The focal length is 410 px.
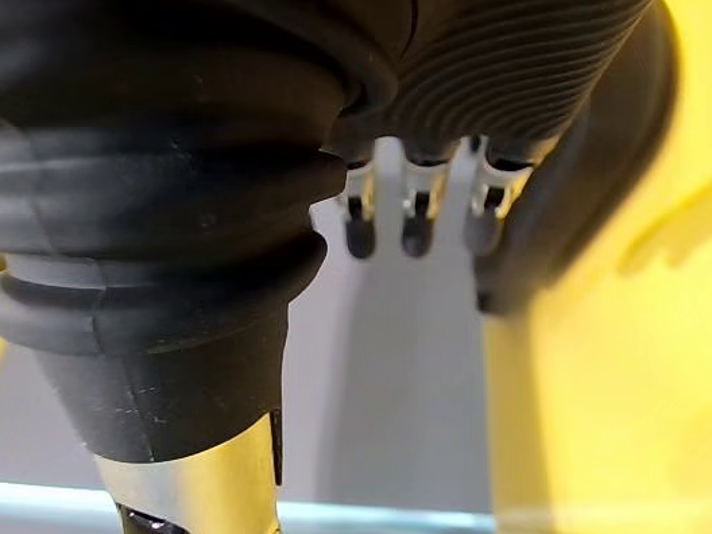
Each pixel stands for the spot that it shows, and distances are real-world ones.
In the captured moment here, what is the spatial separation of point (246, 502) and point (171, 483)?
0.047ft

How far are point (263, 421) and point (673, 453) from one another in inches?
7.06

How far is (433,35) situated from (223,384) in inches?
2.56

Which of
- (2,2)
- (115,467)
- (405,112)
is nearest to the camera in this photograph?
(2,2)

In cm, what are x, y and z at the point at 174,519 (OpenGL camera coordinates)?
(-3.1, -4.4, -6.8)

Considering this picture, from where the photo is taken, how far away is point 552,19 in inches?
2.59

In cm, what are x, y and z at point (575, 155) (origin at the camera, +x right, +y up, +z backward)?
(11.2, 5.6, -21.0)

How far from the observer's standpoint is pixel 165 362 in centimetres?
5.8

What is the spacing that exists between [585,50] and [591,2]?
0.036 ft

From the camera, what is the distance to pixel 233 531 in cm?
7.3

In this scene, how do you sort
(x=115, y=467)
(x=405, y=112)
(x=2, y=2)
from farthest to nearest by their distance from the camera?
(x=405, y=112) → (x=115, y=467) → (x=2, y=2)

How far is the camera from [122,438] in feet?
0.201

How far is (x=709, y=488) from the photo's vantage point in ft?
0.474

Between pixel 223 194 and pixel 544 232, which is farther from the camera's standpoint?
pixel 544 232

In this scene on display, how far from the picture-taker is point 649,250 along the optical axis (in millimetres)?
199

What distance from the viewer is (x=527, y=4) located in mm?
63

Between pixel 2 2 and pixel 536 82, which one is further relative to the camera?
pixel 536 82

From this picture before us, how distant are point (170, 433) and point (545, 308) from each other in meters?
0.199

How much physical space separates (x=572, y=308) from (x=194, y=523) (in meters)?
0.203

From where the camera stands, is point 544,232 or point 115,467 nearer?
point 115,467

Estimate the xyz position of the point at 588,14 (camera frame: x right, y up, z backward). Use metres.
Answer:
(0.036, 0.039, -0.065)

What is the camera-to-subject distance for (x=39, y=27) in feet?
0.122

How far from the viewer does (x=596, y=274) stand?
215 mm
